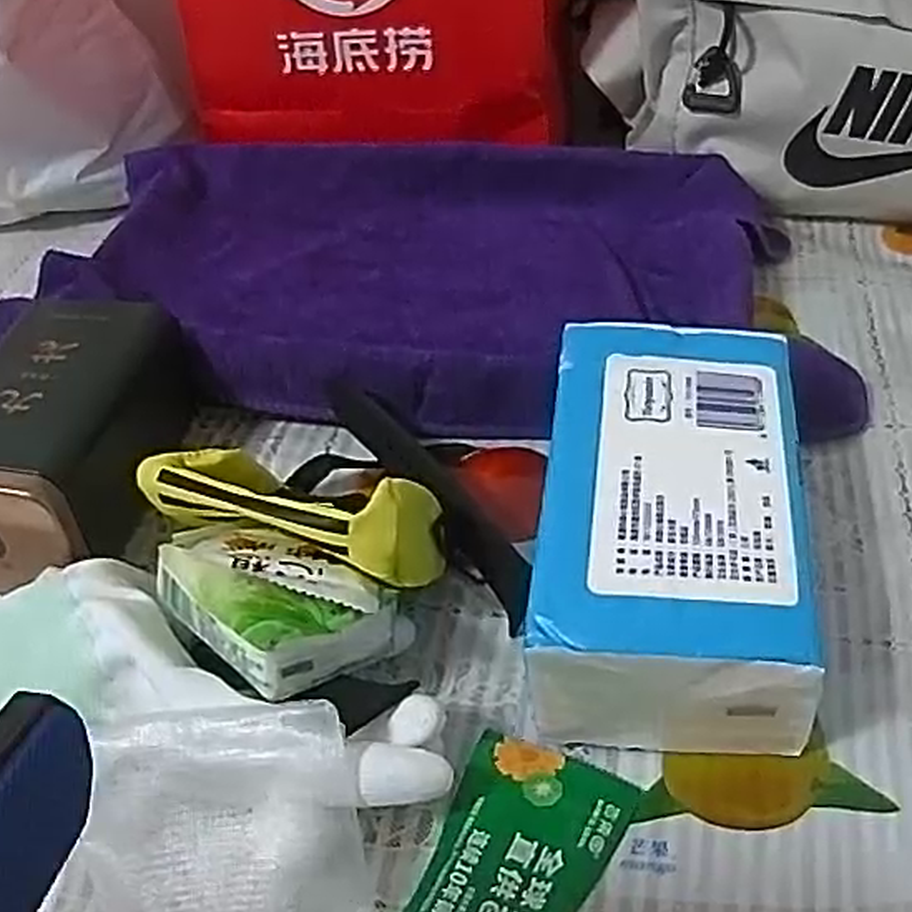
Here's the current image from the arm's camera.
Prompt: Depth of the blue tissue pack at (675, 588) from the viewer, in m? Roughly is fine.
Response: 0.30

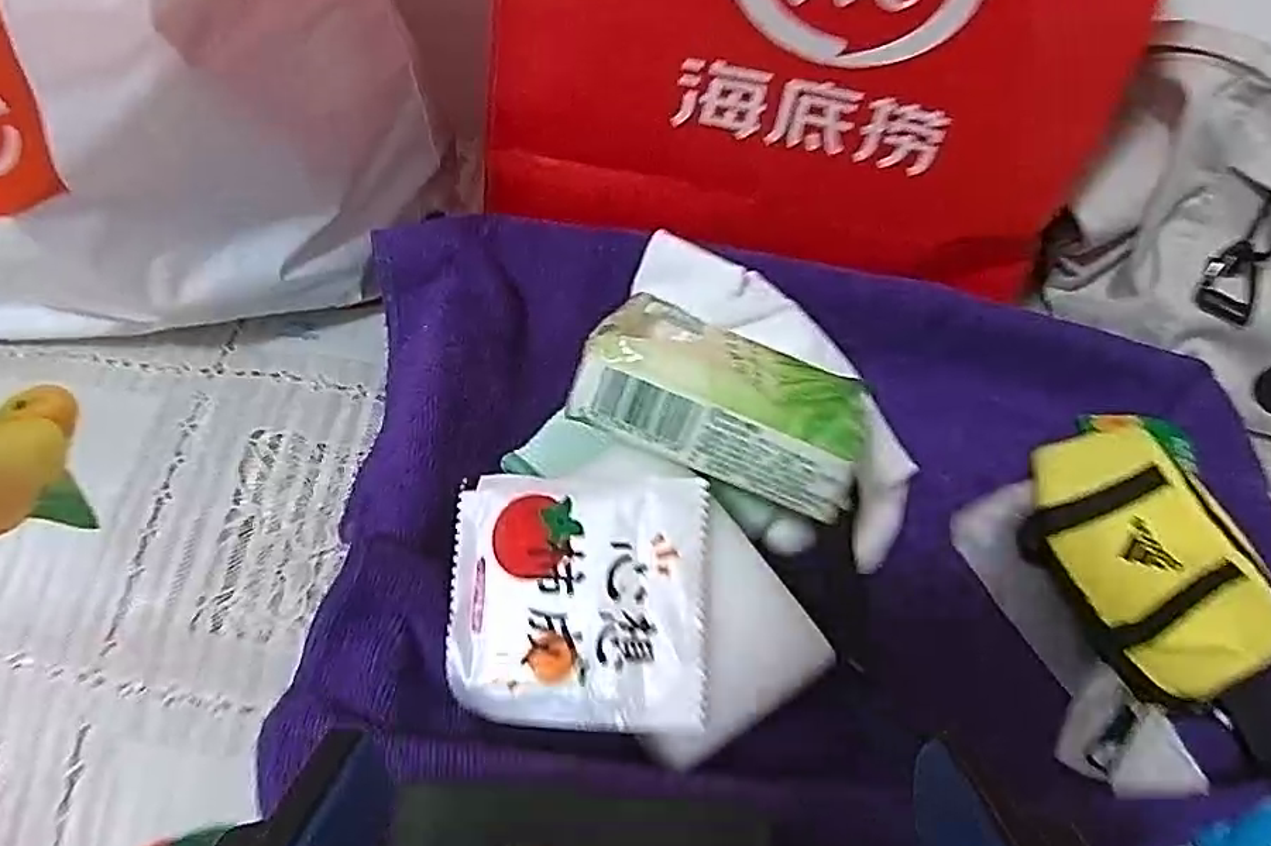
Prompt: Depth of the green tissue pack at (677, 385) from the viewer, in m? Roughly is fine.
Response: 0.21

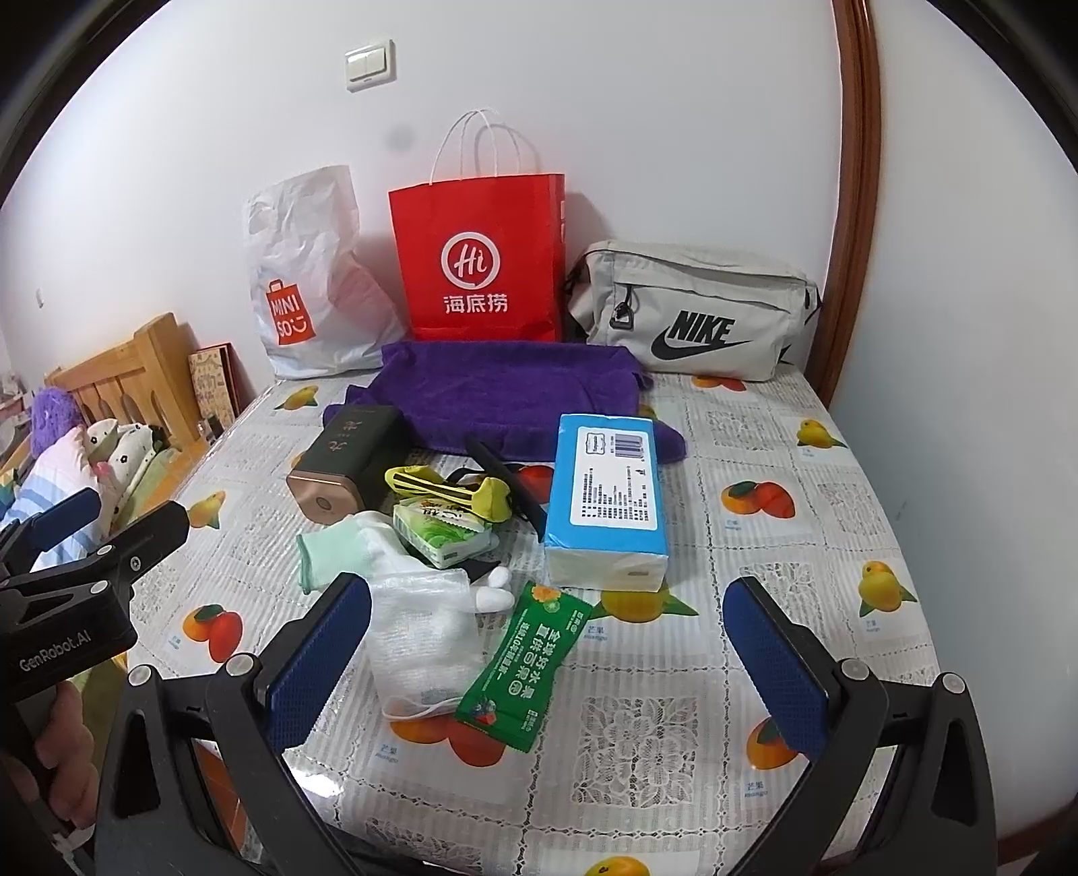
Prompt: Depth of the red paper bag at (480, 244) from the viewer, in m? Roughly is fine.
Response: 0.50

